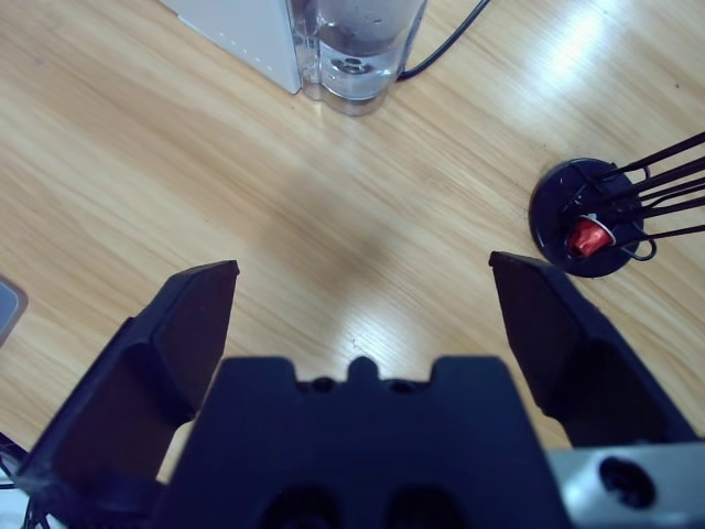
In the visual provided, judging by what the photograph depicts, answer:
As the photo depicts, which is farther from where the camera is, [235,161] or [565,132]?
[565,132]

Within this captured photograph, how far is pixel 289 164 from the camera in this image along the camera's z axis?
0.943 feet

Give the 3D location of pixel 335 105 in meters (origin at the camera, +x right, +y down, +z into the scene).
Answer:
(-0.023, -0.152, 0.284)

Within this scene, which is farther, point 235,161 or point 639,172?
point 639,172

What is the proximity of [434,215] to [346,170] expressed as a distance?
3.50 inches

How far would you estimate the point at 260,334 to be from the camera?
280 mm

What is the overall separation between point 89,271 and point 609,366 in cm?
34.5

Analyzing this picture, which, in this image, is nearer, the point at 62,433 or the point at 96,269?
the point at 62,433

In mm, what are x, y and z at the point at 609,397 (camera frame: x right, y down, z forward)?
(53, 25, 69)

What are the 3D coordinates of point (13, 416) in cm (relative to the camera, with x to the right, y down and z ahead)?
(-29.0, 11.4, 26.0)

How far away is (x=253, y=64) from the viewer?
27.7 centimetres

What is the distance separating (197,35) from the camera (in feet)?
0.933

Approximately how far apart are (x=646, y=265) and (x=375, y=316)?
268mm

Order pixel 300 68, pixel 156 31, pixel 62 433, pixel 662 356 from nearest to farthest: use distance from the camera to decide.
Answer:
pixel 62 433
pixel 300 68
pixel 156 31
pixel 662 356

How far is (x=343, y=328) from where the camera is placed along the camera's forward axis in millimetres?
286

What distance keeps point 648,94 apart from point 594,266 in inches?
7.46

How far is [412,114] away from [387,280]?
154 mm

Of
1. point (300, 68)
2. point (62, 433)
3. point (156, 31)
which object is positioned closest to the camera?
point (62, 433)

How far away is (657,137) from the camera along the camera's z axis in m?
0.317

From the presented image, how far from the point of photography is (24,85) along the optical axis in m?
0.270

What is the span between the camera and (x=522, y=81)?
0.307 meters

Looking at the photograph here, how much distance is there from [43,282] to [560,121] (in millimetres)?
481

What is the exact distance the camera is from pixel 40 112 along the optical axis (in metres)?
0.271
